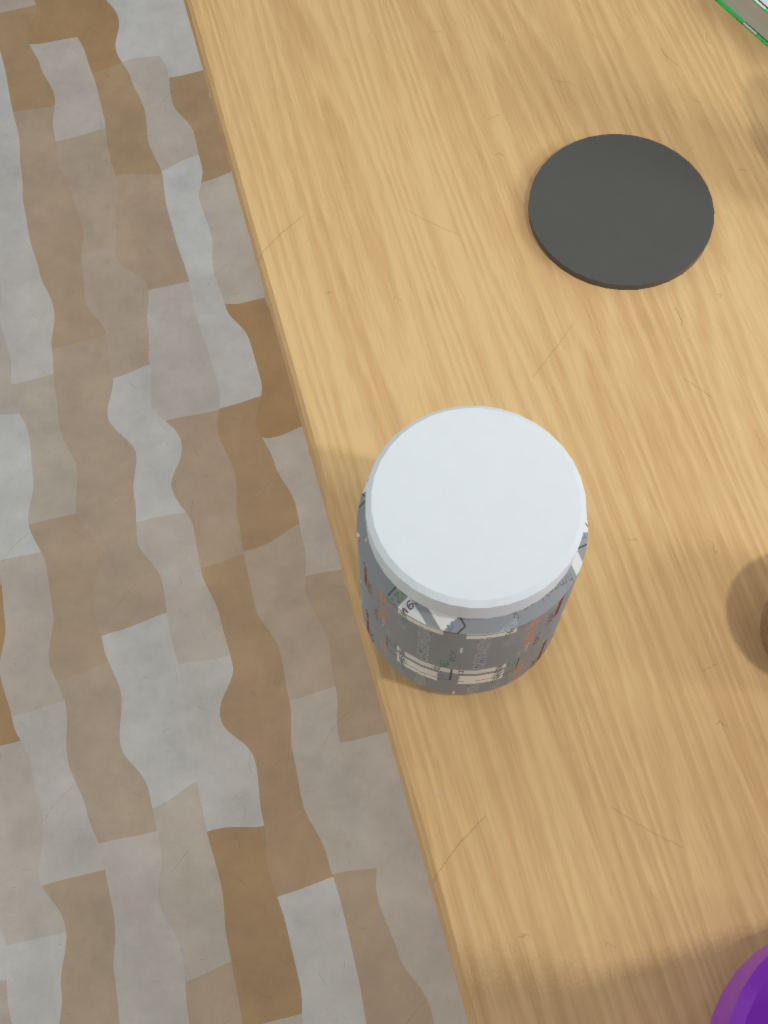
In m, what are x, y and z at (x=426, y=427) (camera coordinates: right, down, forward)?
(0.015, -0.029, 0.418)

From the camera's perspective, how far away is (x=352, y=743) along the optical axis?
1150mm

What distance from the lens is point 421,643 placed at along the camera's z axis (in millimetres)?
432

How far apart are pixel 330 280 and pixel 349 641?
667 mm

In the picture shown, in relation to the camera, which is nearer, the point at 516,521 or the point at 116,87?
the point at 516,521

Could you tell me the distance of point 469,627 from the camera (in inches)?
16.09

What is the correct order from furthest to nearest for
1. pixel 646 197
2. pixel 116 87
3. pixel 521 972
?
pixel 116 87
pixel 646 197
pixel 521 972

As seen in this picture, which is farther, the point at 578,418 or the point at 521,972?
the point at 578,418

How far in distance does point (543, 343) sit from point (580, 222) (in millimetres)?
66

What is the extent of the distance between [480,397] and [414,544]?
0.155 m

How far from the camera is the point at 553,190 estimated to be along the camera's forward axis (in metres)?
0.579

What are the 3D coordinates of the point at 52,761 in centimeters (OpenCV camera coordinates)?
(-31.1, 23.4, 114.4)

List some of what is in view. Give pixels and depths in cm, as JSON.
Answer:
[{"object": "coaster", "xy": [620, 212], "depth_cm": 57.4}]

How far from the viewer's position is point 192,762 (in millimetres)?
1143

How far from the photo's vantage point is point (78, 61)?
4.862ft

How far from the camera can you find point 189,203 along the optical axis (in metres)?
1.398

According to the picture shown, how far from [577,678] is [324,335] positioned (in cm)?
19.1

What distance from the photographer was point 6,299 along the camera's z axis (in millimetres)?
1347
